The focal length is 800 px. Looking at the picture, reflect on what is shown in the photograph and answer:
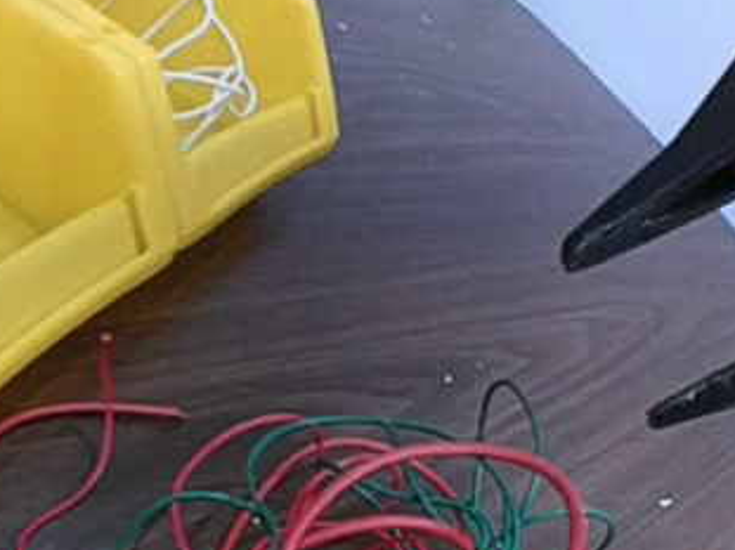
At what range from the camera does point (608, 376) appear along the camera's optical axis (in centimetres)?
38.8

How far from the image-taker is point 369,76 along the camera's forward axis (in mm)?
487

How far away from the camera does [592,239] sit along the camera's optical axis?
0.166 metres

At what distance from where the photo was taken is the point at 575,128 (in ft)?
1.978

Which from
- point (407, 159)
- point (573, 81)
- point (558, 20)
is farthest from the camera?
point (558, 20)

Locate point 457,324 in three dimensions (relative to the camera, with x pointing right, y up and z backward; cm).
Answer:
(4.0, -2.2, -35.2)

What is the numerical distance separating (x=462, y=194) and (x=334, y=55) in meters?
0.124

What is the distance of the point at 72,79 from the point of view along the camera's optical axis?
0.232 metres

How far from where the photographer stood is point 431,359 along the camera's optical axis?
32.8 cm

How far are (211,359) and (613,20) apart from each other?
671 millimetres

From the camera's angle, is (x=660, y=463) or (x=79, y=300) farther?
(x=660, y=463)

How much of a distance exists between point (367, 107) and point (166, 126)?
22.7 cm

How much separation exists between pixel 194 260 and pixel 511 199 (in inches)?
8.87

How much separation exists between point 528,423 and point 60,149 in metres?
0.215

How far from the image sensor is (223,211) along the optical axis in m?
0.278

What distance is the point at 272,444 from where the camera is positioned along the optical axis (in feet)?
0.845

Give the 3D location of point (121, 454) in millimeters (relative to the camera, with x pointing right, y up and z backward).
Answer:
(-74, -53, -227)

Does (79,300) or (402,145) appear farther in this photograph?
(402,145)

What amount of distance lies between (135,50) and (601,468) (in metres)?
0.254

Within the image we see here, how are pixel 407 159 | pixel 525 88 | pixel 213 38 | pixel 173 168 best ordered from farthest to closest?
1. pixel 525 88
2. pixel 407 159
3. pixel 213 38
4. pixel 173 168

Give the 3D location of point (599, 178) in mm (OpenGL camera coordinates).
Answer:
(167, 72, -559)

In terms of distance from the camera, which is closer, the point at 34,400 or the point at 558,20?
the point at 34,400

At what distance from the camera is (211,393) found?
260 mm
